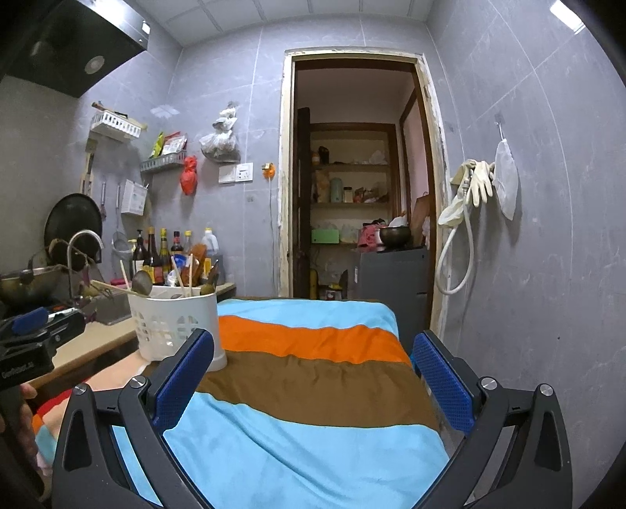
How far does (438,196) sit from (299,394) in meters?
1.017

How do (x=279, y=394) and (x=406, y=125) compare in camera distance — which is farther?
(x=406, y=125)

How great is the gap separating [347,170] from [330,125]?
501 mm

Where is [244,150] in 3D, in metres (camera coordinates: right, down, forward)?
(-0.308, -0.520, 1.011)

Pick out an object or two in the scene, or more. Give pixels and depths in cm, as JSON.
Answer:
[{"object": "caddy", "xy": [176, 325], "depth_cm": 32.5}, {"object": "cloth", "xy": [313, 392], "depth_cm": 29.3}]

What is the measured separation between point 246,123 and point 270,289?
802 millimetres

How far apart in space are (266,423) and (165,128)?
1.481 m

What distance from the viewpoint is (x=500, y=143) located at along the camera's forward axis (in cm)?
54.9

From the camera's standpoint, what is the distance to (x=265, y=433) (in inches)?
7.93

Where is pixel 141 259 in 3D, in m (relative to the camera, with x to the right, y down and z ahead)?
(-0.769, -0.009, 0.898)

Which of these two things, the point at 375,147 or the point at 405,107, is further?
the point at 375,147

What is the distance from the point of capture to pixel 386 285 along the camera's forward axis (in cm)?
135.1

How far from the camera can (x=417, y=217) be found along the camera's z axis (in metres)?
1.549

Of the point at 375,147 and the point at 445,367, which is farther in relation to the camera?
the point at 375,147

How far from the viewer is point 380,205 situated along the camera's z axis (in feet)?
7.380

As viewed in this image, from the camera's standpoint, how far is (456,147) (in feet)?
2.890

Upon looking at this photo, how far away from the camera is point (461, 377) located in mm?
69

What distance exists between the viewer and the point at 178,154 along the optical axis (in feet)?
3.145
